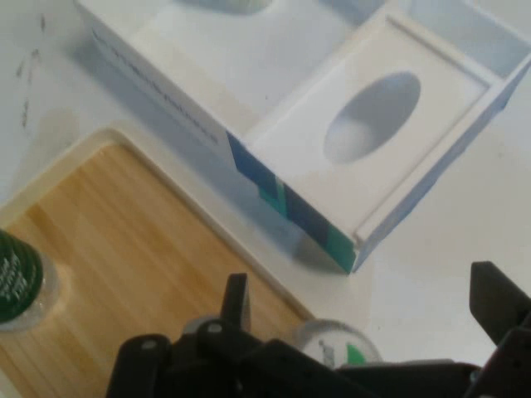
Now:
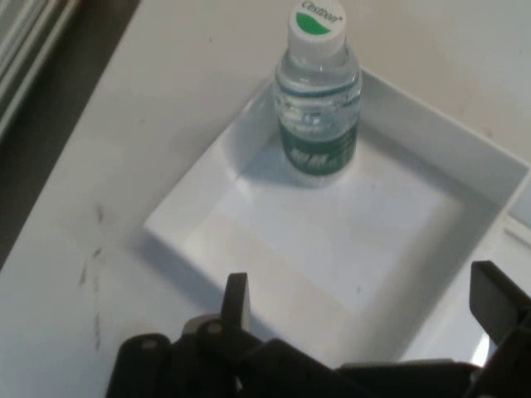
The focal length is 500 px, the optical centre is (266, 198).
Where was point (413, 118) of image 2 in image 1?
out of view
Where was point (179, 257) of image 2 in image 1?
[109, 61]
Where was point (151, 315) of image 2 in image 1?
[76, 105]
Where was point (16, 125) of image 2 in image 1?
out of view
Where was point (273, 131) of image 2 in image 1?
out of view
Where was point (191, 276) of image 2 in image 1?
[117, 77]
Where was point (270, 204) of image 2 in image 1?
[199, 25]
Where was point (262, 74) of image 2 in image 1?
out of view
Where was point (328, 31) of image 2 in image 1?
out of view
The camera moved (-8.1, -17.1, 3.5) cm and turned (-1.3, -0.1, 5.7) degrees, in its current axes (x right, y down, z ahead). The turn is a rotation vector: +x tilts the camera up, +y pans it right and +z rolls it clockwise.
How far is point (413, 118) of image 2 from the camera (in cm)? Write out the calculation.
Same point in image 1: out of view, so can't triangulate
Estimated depth ≈ 40.7 cm
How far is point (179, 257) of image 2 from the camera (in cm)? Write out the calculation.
Same point in image 1: (109, 61)
Lens distortion: small
Corrected for the turn = (109, 61) rotated by (1.3, 0.1, -5.7) degrees = (96, 65)
Shift in y = 65 - 257 = -192 px
Pixels from centre = 65 - 198 = -133 px
Depth = (focal length · move down - pixels from centre · move ahead) / shift = (500 · (-17.1) - (-133) · 3.5) / (-192) = (-8550 - (-465.5)) / (-192) = -8084.5 / (-192) = 42.1 cm
